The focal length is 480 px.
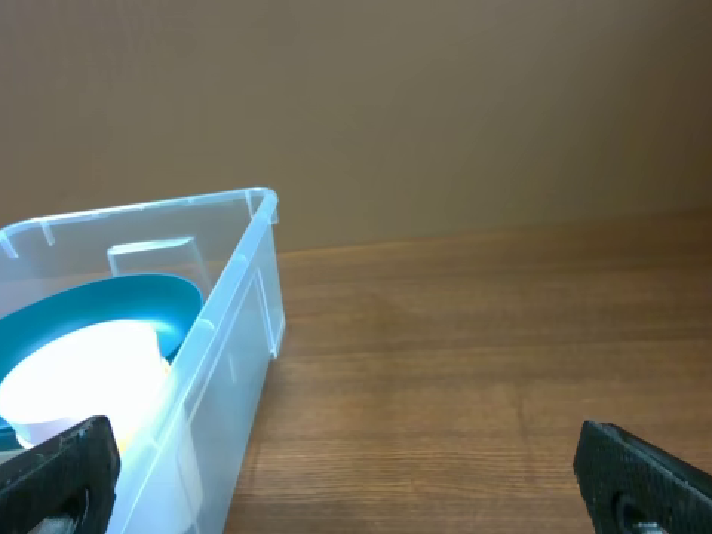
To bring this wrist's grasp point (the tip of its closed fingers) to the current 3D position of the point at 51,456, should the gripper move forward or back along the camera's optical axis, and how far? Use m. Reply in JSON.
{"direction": "back", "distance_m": 0.021}

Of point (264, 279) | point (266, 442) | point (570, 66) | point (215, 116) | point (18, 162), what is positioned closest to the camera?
point (266, 442)

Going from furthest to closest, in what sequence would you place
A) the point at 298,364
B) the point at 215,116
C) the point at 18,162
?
the point at 18,162 → the point at 215,116 → the point at 298,364

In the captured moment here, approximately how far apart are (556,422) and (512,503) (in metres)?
0.07

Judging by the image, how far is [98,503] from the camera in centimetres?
8.8

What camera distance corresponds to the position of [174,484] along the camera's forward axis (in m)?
0.21

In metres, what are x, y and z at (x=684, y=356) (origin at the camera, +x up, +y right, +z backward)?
(-0.069, 0.253, -0.365)

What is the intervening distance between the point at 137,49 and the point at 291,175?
8.69 inches

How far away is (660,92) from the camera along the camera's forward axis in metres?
0.53

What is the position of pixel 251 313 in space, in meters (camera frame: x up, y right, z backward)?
(-0.034, -0.076, -0.352)

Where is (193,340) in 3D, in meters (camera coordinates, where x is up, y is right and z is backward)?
(-0.037, -0.082, -0.242)

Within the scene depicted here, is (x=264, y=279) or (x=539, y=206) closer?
(x=264, y=279)

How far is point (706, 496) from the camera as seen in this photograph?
0.06 m

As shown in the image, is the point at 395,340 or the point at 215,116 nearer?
the point at 395,340

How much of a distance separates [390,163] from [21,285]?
0.41 meters

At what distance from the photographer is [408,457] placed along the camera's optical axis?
321 millimetres

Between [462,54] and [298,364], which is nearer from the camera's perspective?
[298,364]

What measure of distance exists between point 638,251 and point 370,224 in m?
0.31

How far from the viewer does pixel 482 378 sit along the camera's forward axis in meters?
0.38

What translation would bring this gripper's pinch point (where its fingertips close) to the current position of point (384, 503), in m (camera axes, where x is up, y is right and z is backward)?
(-0.109, 0.017, -0.197)

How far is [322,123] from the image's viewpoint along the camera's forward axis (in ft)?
1.86

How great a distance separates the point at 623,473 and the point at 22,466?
3.71 inches

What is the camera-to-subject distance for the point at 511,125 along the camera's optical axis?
1.825ft

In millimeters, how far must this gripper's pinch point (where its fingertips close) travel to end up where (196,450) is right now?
173

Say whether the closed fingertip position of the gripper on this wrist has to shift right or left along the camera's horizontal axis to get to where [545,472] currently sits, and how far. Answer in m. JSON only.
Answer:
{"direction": "right", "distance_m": 0.116}

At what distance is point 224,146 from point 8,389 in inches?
15.93

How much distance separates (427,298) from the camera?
49.3cm
